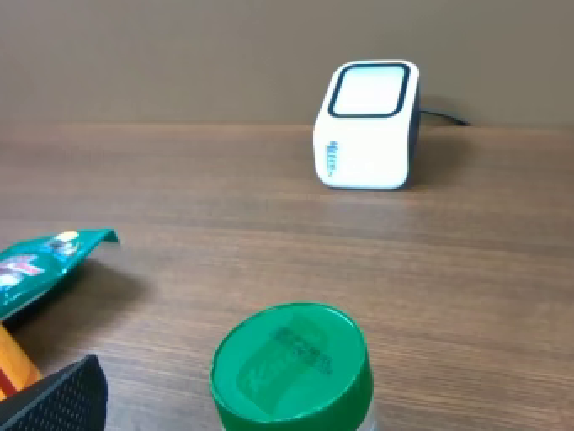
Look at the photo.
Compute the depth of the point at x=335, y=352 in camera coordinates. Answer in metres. 0.226 m
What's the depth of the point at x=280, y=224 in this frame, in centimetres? 49.2 cm
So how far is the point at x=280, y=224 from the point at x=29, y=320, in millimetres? 203 mm
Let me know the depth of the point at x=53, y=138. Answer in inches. 31.4 in
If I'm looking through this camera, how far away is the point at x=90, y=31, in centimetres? 74.3 cm
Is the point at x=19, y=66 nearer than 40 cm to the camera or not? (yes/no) no
